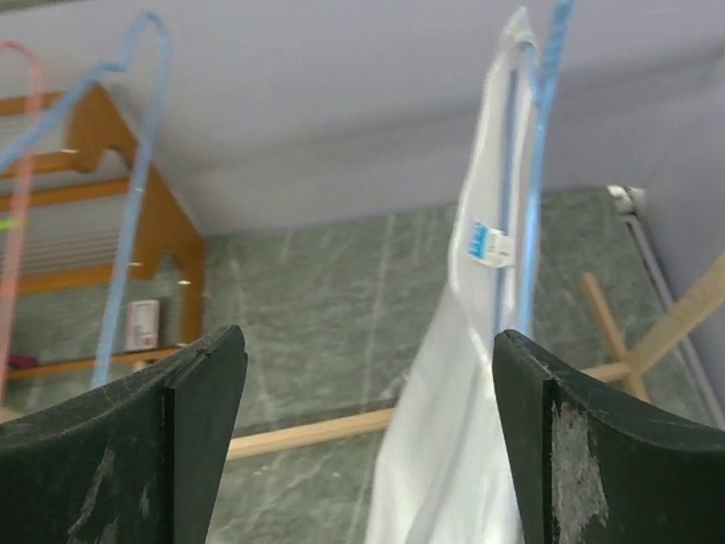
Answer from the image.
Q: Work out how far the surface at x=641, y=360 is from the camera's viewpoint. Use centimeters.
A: 57.1 centimeters
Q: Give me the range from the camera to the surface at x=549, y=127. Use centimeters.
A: 66.6 centimeters
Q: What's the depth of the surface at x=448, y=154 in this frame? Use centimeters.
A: 69.5 centimeters
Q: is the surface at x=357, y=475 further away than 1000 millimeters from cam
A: No
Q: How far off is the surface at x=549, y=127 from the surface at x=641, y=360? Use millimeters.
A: 310 millimeters
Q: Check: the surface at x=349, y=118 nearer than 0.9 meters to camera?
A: Yes
